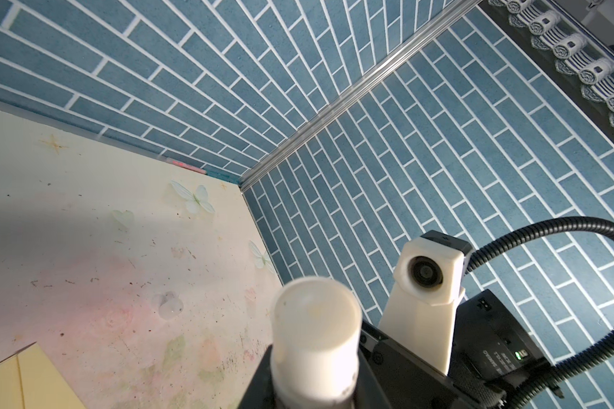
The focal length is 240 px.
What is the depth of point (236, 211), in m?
0.705
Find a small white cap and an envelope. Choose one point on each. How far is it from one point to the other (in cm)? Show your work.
Small white cap: pixel (316, 307), depth ~ 6.2 cm
Envelope: pixel (33, 392), depth ~ 23.2 cm
Difference in the image plane ~ 30.5 cm
Depth difference = 23.2 - 6.2 = 17.0 cm
Total distance = sqrt(difference in the image plane**2 + depth difference**2) = sqrt(30.5**2 + 17.0**2) = 34.9 cm
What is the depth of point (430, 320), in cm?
15.5
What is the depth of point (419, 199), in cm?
65.0
